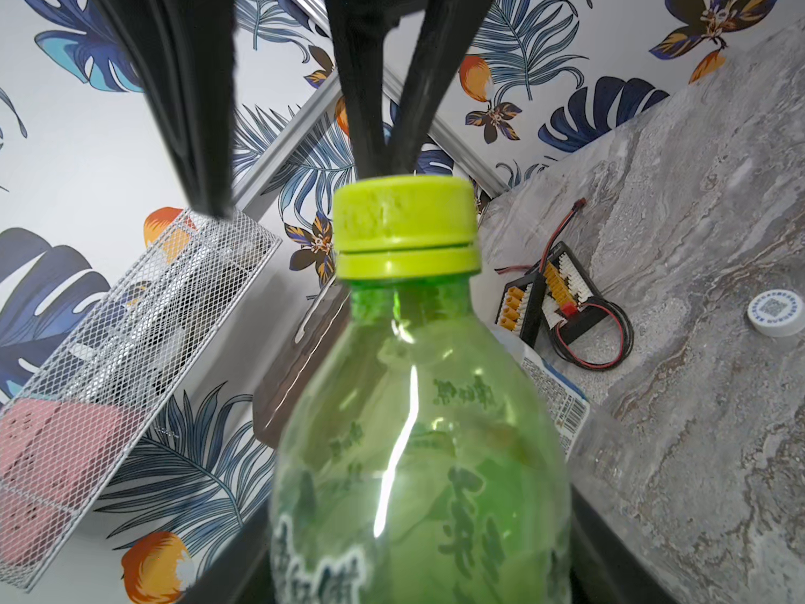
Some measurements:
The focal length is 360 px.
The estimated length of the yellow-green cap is 2.9cm.
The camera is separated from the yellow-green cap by 6.7cm.
